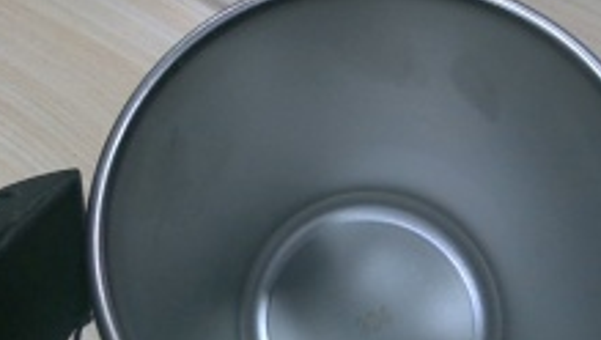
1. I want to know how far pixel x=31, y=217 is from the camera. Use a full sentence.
Seen from the camera, pixel x=31, y=217 lies at a depth of 7.3 cm.
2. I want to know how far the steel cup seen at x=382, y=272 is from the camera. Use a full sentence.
Seen from the camera, the steel cup seen at x=382, y=272 lies at a depth of 11.6 cm.
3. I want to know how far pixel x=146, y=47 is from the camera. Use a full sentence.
Seen from the camera, pixel x=146, y=47 lies at a depth of 23.0 cm.
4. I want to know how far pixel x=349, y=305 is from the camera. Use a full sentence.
Seen from the camera, pixel x=349, y=305 lies at a depth of 11.4 cm.
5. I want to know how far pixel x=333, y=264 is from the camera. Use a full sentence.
Seen from the camera, pixel x=333, y=264 lies at a depth of 11.8 cm.
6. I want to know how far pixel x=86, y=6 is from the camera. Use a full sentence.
Seen from the camera, pixel x=86, y=6 lies at a depth of 24.2 cm.
